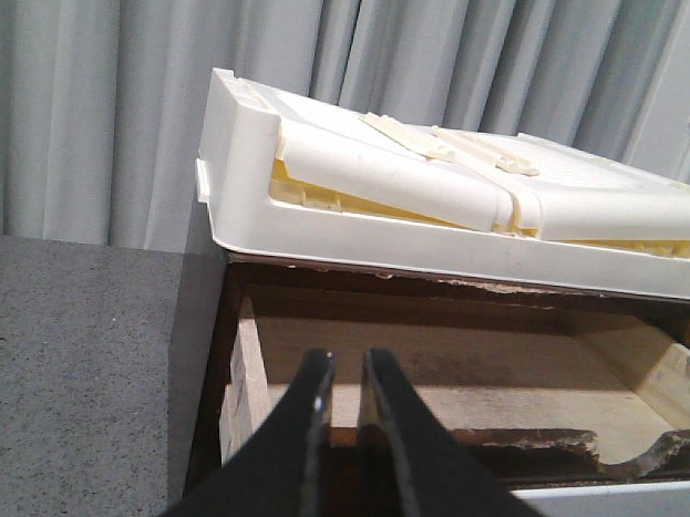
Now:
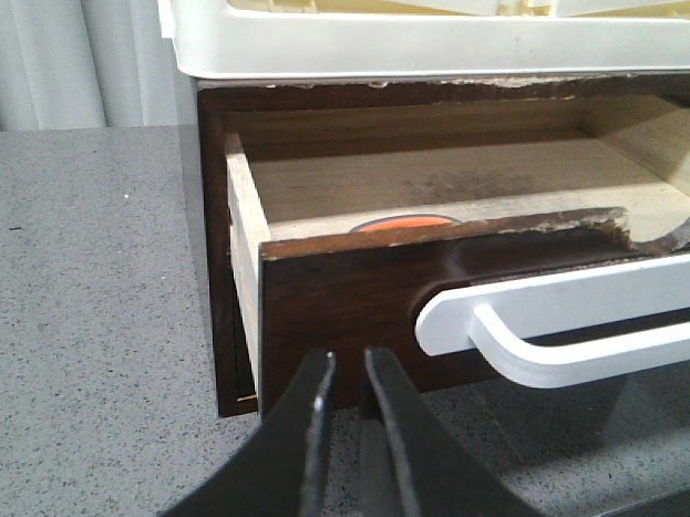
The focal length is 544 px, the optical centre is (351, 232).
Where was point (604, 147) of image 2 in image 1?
[577, 346]
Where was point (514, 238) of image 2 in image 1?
[496, 450]
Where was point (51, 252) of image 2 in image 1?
[28, 370]
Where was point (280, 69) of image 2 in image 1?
[301, 251]
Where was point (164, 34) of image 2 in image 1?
[201, 198]
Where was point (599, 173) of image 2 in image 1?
[572, 373]
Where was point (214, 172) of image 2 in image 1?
[224, 334]
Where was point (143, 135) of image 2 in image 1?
[141, 259]
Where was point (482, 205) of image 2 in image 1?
[462, 392]
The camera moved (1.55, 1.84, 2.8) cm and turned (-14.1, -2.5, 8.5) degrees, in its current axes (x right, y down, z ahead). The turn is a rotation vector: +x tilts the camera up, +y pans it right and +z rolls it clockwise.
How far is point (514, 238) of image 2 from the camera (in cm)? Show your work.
Same point in image 1: (496, 450)
Lens distortion: small
With the camera's turn undone = (496, 450) rotated by (14.1, 2.5, -8.5) degrees = (532, 284)
Shift in y = 284 - 238 = 46 px
Pixels from centre = 284 - 232 = 52 px
Depth = (focal length · move down - pixels from centre · move ahead) / shift = (544 · 1.84 - 52 · 2.8) / 46 = (1000.96 - 145.6) / 46 = 855.36 / 46 = 18.6 cm
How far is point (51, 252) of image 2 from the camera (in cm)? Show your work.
Same point in image 1: (28, 370)
Lens distortion: small
With the camera's turn undone = (28, 370) rotated by (14.1, 2.5, -8.5) degrees = (84, 273)
Shift in x = 84 - 51 = 33 px
Pixels from centre = 84 - 351 = -267 px
Depth = (focal length · move right - pixels from centre · move ahead) / shift = (544 · 1.55 - (-267) · 2.8) / 33 = (843.2 - (-747.6)) / 33 = 1590.8 / 33 = 48.2 cm
